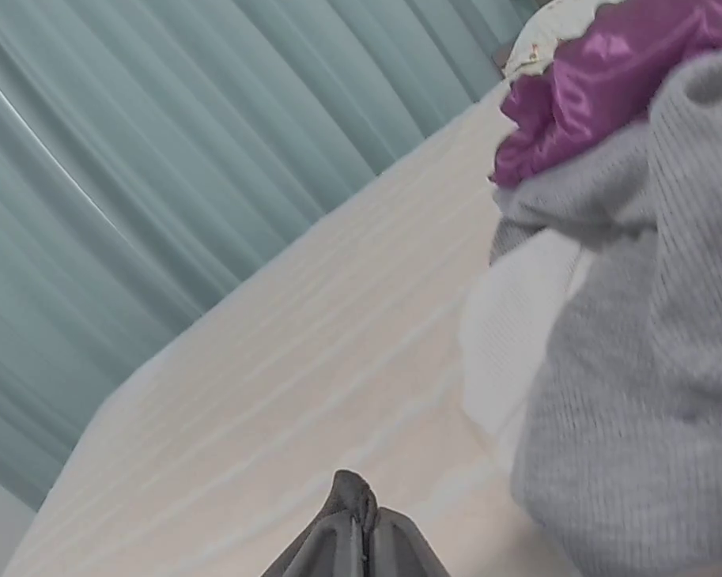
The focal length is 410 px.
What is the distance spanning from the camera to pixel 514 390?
19.6cm

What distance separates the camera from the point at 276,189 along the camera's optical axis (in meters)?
1.291

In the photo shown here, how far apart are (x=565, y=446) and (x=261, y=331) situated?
526 millimetres

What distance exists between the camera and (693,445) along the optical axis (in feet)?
0.323

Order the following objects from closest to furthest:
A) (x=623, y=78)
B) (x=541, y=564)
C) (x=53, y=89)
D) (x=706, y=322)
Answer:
(x=706, y=322) → (x=541, y=564) → (x=623, y=78) → (x=53, y=89)

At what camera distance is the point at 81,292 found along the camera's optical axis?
1.331 meters

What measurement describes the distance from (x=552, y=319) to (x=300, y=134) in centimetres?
118.5

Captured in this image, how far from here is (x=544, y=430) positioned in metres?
0.148

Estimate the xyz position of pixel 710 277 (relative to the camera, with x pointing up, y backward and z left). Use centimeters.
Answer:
(0.4, -10.1, -10.6)

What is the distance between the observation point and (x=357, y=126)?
125.5 centimetres

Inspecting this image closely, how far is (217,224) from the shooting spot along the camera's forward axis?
130.5cm

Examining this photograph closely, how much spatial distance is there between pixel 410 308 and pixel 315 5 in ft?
3.818

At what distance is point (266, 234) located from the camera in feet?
4.385

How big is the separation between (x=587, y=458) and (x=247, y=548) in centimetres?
23.8

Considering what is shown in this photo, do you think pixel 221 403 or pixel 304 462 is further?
pixel 221 403

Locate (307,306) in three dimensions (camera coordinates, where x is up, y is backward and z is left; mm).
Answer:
(-24, -561, 74)

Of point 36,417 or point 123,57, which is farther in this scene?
point 36,417

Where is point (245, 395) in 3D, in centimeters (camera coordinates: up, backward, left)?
(-12.5, -46.0, 13.5)

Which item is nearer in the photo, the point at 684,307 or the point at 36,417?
the point at 684,307

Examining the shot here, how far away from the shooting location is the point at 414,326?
0.343m

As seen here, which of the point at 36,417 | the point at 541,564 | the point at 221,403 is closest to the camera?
the point at 541,564

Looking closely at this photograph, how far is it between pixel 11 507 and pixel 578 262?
2629 mm

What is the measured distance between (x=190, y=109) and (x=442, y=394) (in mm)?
1246
